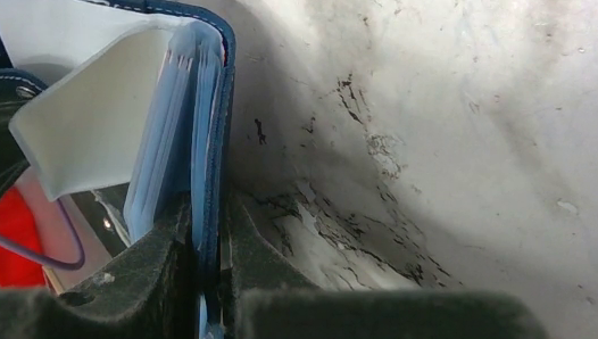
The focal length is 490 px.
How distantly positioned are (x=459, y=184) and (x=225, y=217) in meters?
0.054

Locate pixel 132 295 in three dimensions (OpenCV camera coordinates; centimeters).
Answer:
(-2.5, 1.9, 7.3)

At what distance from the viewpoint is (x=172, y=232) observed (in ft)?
0.347

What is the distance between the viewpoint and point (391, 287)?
0.150 metres

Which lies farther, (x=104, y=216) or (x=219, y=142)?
(x=104, y=216)

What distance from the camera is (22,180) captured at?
0.695 m

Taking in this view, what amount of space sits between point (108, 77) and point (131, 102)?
0.010 m

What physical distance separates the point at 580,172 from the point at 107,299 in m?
0.085

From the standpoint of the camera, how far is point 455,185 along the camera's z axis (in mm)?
118

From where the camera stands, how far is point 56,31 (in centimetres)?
14.1

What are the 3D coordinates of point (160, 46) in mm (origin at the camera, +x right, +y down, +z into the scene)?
(-41, -37, 140)

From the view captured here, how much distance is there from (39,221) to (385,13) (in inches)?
27.46

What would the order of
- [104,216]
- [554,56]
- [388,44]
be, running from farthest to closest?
[104,216], [388,44], [554,56]

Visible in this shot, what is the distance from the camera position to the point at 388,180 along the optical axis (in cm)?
13.3

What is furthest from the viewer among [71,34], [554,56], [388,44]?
[71,34]

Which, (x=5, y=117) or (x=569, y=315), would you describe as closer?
(x=569, y=315)

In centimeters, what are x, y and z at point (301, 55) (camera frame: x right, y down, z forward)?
(0.1, -3.3, 14.0)

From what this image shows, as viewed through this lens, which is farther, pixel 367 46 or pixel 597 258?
pixel 367 46

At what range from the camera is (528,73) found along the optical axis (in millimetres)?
97

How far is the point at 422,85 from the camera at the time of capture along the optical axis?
11.5cm

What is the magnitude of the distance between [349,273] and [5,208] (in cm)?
74.6

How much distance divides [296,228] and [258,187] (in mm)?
22

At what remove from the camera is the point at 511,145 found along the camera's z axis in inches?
4.11
